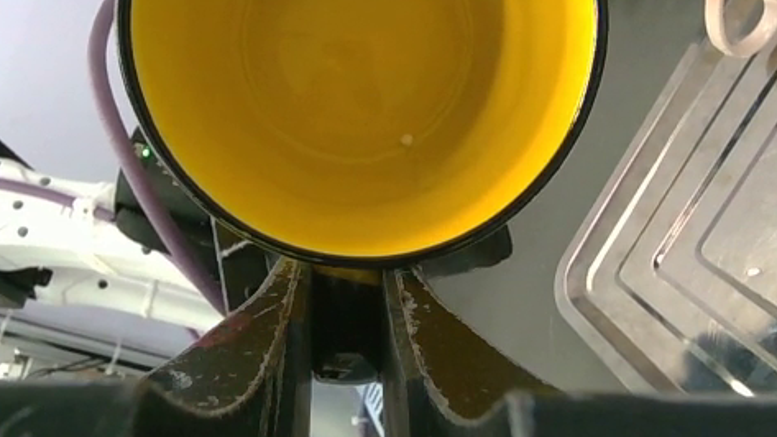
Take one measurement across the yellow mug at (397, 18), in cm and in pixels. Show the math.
Actual span ≈ 8.1 cm
Opposite edges: (119, 18), (605, 18)
Span in pixels = 605 - 119 = 486 px
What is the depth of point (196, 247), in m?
0.34
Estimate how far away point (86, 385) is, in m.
0.03
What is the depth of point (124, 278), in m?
0.48
